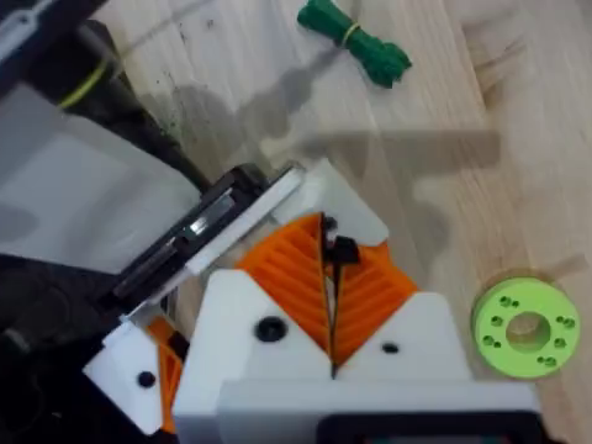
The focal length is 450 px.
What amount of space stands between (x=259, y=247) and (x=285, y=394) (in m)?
0.074

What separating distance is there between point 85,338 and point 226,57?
3.781 ft

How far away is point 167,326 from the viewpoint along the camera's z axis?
26.8 cm

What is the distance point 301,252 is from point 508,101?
0.282m

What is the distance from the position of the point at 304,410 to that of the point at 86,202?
123 millimetres

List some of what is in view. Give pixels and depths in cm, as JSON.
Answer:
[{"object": "dark green vegetable", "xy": [354, 36], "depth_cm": 35.2}, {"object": "thin black screw", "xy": [341, 252], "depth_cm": 18.0}, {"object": "white holder", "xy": [337, 196], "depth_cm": 22.7}]

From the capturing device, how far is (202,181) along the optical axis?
0.241 metres

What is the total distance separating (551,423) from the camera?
40.8 centimetres

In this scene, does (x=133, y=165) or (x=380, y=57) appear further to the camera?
(x=380, y=57)

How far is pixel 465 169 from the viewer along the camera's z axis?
38.0cm

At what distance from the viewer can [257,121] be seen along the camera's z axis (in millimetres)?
398

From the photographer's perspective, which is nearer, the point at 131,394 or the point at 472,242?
the point at 131,394

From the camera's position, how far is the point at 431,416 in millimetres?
99

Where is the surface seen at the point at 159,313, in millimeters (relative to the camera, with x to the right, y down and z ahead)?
(-79, 53, 269)

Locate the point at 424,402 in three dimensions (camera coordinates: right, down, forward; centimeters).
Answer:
(3.0, 4.2, 10.3)

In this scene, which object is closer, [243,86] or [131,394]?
[131,394]

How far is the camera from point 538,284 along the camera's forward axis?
37.1 centimetres

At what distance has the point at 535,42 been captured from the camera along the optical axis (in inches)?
13.98
